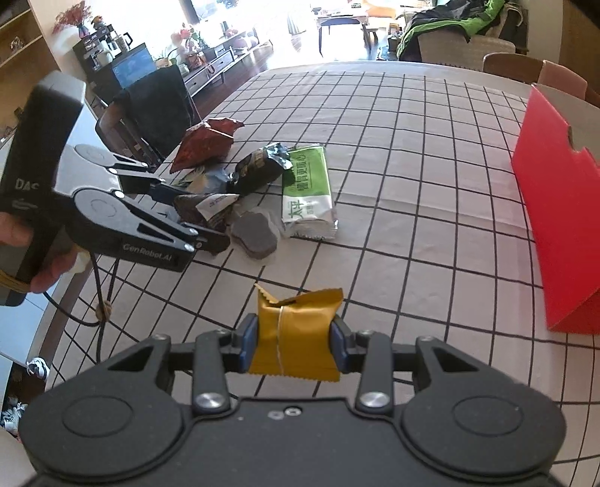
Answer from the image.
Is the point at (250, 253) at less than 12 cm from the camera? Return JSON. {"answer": false}
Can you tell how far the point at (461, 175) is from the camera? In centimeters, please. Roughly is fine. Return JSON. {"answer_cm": 25}
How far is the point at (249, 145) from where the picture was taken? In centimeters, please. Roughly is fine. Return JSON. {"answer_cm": 35}
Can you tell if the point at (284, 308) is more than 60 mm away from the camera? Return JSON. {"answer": true}
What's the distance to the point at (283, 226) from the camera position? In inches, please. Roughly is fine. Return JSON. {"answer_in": 9}
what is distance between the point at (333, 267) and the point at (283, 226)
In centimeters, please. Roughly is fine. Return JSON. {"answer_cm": 6}
